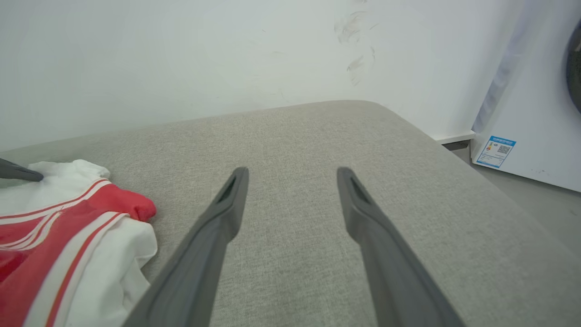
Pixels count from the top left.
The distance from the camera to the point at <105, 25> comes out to 17.5 inches.
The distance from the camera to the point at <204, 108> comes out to 23.0 inches.
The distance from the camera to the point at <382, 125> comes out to 14.2 inches.
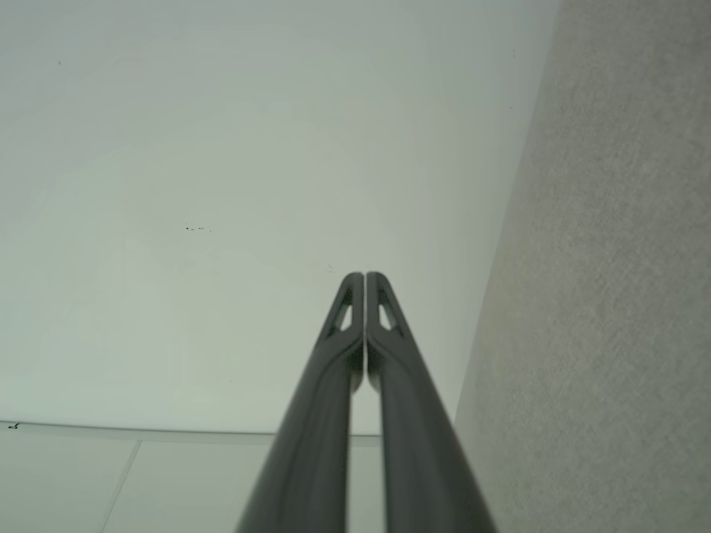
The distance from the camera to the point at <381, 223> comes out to 21.7 inches.
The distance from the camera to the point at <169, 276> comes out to 23.7 inches.
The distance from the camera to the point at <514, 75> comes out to 17.7 inches.
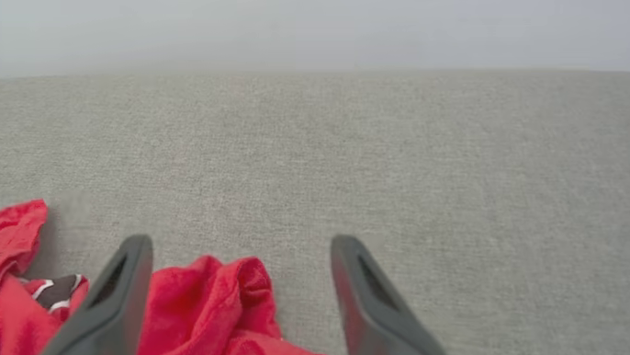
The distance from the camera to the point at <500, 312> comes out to 9.1 inches.
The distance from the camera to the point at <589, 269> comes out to 9.9 inches.
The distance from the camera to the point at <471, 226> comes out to 10.6 inches.
